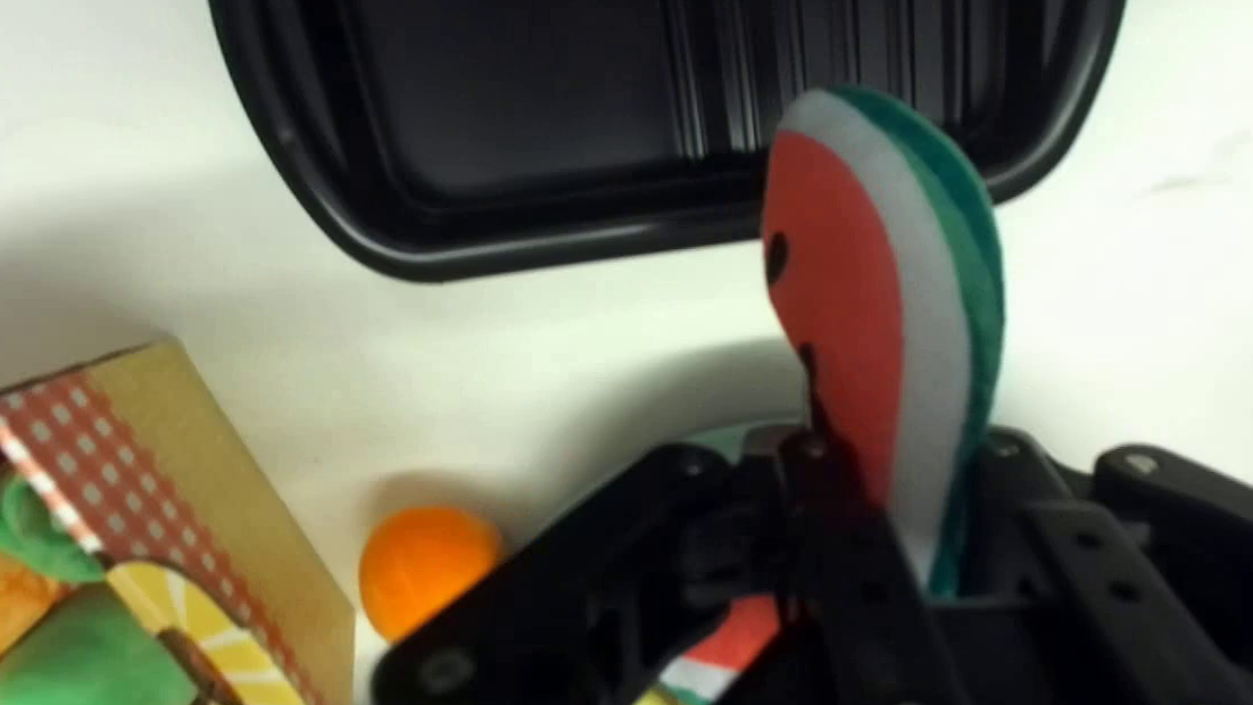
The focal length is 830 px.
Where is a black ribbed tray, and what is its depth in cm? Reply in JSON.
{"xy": [514, 58], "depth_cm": 26.4}
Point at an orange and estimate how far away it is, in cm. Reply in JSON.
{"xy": [429, 571], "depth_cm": 30.0}
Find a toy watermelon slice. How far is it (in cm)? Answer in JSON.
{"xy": [849, 275], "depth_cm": 13.5}
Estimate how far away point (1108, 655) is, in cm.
7.8
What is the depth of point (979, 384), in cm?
12.3
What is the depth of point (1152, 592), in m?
0.089
